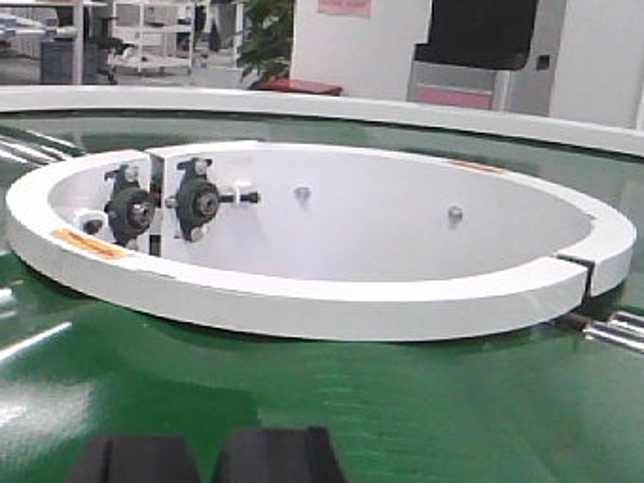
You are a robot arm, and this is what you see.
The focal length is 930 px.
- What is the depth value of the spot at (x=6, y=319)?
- The spot at (x=6, y=319) sits about 63.0 centimetres away.
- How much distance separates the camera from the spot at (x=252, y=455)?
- 10.7 centimetres or so.
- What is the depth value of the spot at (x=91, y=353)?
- I'd say 59.3 centimetres.
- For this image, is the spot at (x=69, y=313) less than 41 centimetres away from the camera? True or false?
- False.
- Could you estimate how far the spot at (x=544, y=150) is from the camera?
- Around 152.7 centimetres.
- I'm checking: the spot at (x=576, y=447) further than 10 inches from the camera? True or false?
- True.
